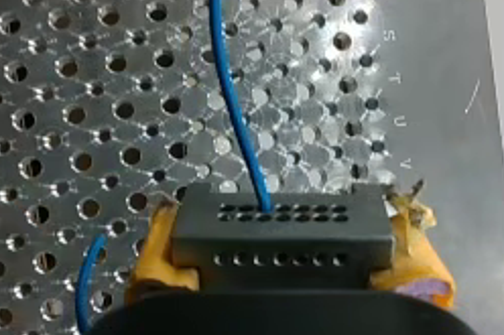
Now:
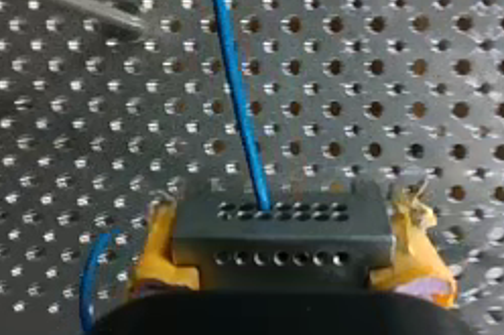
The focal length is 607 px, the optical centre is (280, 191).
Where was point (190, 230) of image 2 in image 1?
on the gripper
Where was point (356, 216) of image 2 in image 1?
on the gripper
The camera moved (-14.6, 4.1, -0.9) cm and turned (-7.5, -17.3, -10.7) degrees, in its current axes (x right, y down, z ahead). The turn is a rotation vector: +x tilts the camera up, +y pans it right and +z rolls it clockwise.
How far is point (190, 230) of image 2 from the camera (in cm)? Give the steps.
Same point in image 1: it moves with the camera, so can't triangulate
Estimated depth: about 12.0 cm
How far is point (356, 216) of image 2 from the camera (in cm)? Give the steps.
Same point in image 1: it moves with the camera, so can't triangulate
Estimated depth: about 12.4 cm
